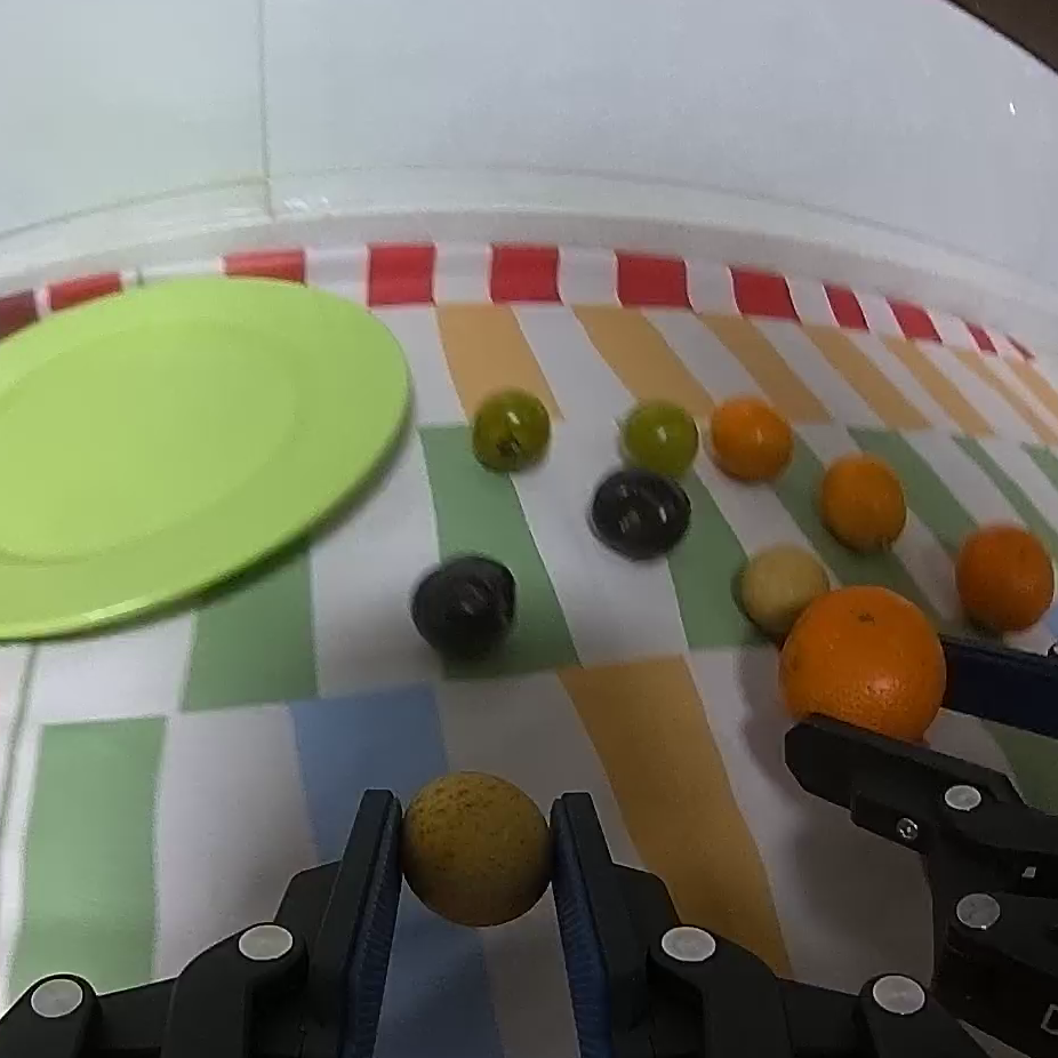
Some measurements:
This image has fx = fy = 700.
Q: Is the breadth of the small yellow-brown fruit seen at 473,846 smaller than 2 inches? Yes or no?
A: Yes
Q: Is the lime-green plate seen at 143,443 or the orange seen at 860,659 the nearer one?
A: The orange
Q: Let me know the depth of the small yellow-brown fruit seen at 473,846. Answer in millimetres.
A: 107 millimetres
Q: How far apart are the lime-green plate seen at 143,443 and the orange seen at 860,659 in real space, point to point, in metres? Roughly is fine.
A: 0.24 metres
